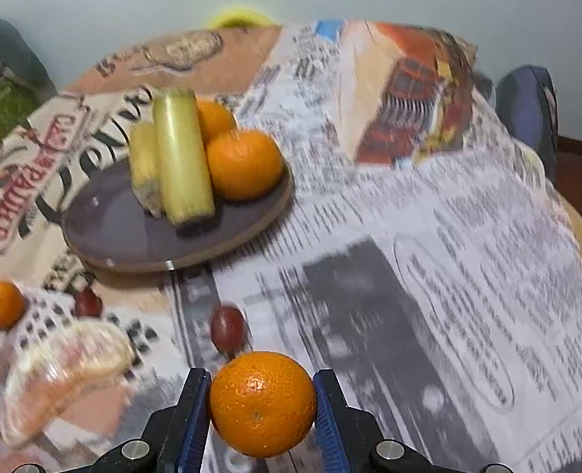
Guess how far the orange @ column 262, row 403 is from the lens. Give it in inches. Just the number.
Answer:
4.0
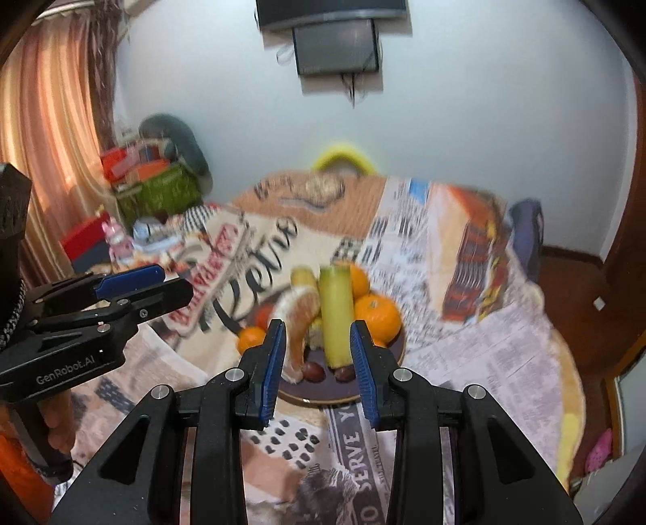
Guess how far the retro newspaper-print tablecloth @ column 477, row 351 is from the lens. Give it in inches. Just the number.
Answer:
9.9
